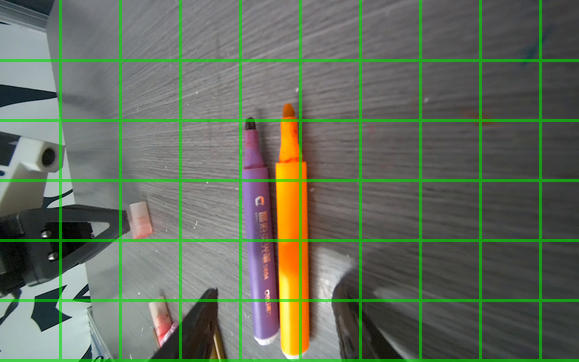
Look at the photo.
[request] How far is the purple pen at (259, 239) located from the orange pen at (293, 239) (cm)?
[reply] 2.2
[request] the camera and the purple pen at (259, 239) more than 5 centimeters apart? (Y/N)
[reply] Y
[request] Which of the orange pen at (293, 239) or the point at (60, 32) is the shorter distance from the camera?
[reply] orange pen at (293, 239)
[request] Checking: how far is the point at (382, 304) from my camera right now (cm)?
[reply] 8.8
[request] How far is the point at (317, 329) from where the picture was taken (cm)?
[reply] 11.0
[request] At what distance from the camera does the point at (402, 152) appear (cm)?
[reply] 7.7
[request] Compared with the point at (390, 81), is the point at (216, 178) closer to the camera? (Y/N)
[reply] N
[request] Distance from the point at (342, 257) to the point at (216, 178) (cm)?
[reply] 9.9
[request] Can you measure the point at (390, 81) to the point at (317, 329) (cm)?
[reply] 11.8
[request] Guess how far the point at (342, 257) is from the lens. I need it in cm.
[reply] 9.7
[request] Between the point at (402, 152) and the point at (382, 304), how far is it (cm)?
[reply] 6.1
